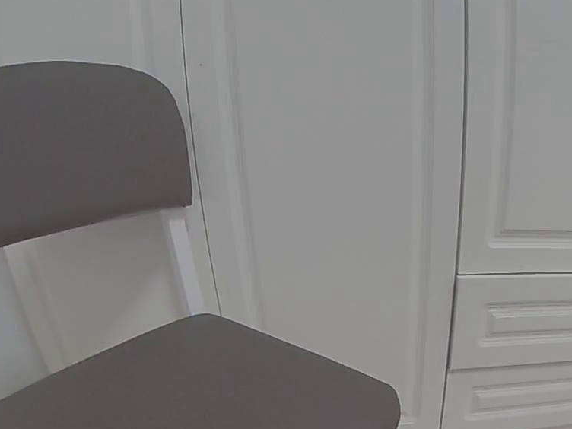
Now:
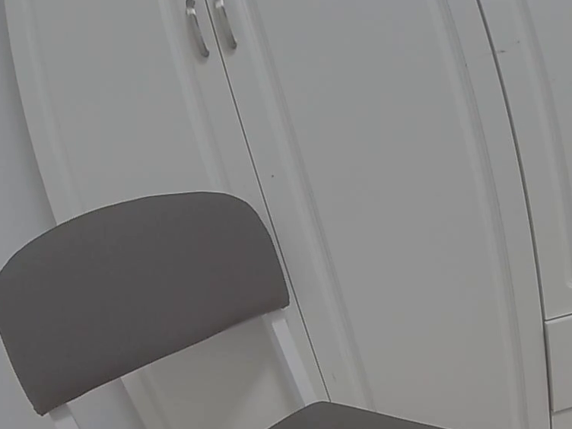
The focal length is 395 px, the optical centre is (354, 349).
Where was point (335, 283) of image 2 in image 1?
[245, 191]
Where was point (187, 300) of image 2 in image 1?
[78, 178]
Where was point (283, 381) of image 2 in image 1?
[173, 287]
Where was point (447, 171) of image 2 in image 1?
[387, 97]
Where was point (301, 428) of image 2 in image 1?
[181, 335]
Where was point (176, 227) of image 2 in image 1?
[82, 97]
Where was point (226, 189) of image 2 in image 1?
[149, 69]
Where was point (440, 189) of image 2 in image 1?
[375, 114]
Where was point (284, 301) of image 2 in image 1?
[185, 200]
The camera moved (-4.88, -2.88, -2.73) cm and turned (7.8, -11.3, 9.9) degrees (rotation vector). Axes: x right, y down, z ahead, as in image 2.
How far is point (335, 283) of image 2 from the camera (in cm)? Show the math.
In image 1: (245, 191)
Lens distortion: too large to triangulate
Estimated depth ~ 63.3 cm
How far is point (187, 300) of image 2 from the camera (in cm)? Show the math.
In image 1: (78, 178)
Lens distortion: too large to triangulate
Estimated depth ~ 49.5 cm
